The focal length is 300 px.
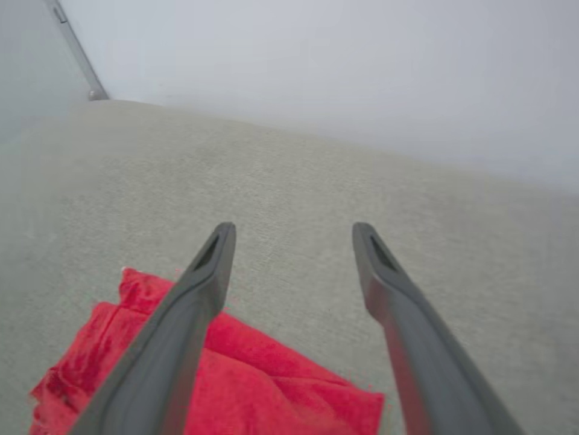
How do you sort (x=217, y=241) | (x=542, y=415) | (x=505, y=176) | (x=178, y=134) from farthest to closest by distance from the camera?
(x=505, y=176), (x=178, y=134), (x=542, y=415), (x=217, y=241)

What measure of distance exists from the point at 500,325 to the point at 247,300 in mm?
210

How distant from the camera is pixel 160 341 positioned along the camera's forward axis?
0.217 feet

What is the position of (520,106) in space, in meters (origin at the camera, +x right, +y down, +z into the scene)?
(0.360, -0.172, 0.446)

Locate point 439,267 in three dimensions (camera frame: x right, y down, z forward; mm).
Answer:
(140, 47, 275)

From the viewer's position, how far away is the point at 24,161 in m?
0.441

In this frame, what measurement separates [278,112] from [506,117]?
429 millimetres

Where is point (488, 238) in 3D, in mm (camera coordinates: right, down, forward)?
(203, 22, 298)

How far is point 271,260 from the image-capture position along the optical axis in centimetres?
28.8

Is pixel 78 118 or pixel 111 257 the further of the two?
pixel 78 118

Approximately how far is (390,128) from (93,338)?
556mm

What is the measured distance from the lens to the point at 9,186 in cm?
39.7

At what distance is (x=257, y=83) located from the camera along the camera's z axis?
63.8 centimetres

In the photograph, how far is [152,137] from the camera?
1.525 ft

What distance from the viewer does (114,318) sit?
0.214 m

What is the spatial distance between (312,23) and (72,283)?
0.521m

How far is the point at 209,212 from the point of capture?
1.102 ft

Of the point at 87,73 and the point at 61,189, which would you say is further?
the point at 87,73

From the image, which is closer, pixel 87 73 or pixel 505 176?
pixel 505 176

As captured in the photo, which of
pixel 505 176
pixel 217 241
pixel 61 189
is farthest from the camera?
pixel 505 176

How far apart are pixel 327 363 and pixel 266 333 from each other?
52 millimetres

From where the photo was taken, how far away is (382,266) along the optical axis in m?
0.086

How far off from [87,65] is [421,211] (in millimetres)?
1017
